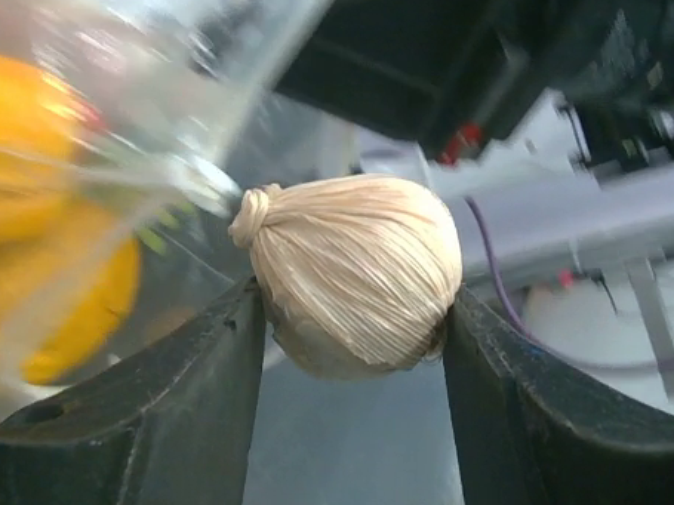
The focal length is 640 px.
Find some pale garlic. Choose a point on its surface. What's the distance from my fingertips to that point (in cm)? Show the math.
Where the fingertips would meet: pixel (350, 285), depth: about 14.9 cm
Pale garlic: pixel (348, 262), depth: about 12.8 cm
Ahead = object depth - fingertip depth = 12.8 - 14.9 = -2.1 cm
Right of the fingertips: about 0.0 cm
Down from the fingertips: about -0.7 cm
Distance = sqrt(ahead^2 + right^2 + down^2) = sqrt((-2.1)^2 + 0.0^2 + (-0.7)^2) = 2.2 cm
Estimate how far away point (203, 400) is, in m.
0.086
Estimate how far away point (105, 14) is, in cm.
17.8
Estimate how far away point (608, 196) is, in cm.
84.5
